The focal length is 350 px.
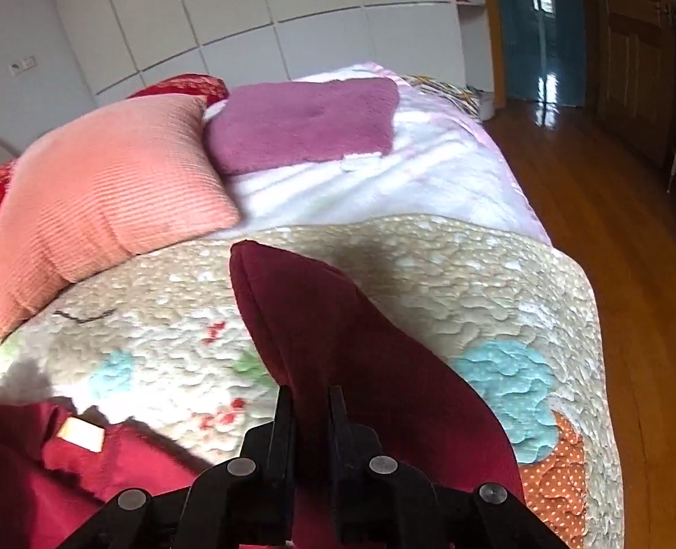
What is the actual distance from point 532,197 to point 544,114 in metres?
1.30

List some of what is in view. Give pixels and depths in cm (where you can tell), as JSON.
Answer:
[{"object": "purple towel", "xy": [305, 124], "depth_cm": 52.1}, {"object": "patterned quilt", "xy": [471, 268], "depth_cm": 27.7}, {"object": "wooden floor", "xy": [661, 302]}]

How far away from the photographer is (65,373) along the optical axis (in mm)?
263

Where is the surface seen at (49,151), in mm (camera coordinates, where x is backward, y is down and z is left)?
(-362, -192, 404)

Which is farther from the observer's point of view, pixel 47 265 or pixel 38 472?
pixel 47 265

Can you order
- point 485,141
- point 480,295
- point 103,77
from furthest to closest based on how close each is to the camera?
point 103,77 → point 485,141 → point 480,295

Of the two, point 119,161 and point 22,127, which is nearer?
point 119,161

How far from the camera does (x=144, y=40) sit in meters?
1.43

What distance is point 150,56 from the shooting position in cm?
150.2

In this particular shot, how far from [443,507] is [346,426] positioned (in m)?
0.03

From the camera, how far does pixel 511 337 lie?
0.22 metres

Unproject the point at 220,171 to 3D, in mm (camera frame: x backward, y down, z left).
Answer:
(-503, -160, 174)

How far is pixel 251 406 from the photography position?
214 millimetres

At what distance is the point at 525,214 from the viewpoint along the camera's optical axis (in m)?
0.38

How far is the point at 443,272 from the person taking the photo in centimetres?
27.8

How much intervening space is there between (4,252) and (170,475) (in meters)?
0.36

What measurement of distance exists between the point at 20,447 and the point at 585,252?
1.41 metres

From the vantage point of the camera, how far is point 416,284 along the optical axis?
272 millimetres
